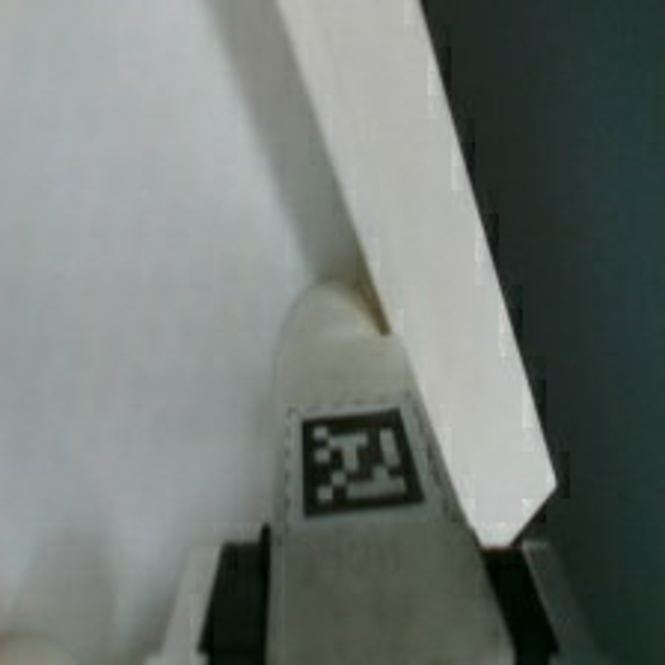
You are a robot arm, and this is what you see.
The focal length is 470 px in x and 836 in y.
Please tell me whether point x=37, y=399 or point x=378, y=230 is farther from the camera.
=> point x=37, y=399
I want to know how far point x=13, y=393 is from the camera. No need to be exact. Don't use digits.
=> fourteen centimetres
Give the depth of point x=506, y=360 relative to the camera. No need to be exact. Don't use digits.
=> thirteen centimetres
